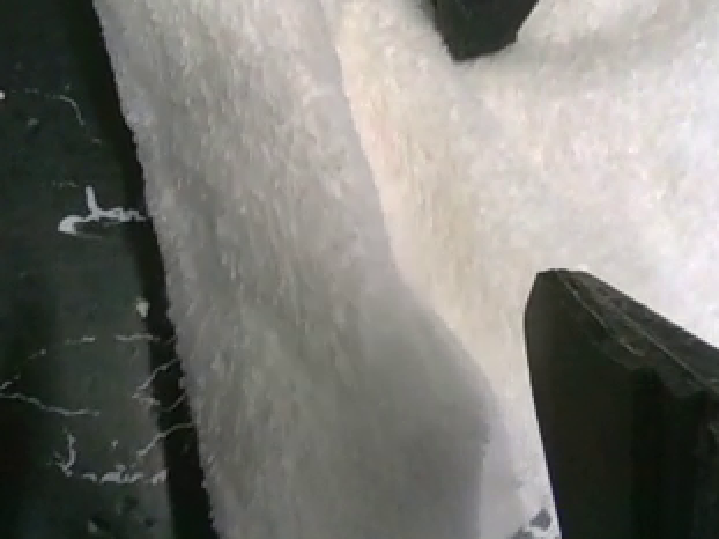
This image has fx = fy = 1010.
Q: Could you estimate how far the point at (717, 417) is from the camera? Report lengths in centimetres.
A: 9.1
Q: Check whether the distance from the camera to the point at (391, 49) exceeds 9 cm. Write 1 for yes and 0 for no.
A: 1
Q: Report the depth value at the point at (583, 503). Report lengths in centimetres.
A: 12.7
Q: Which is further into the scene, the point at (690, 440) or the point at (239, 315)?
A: point at (239, 315)
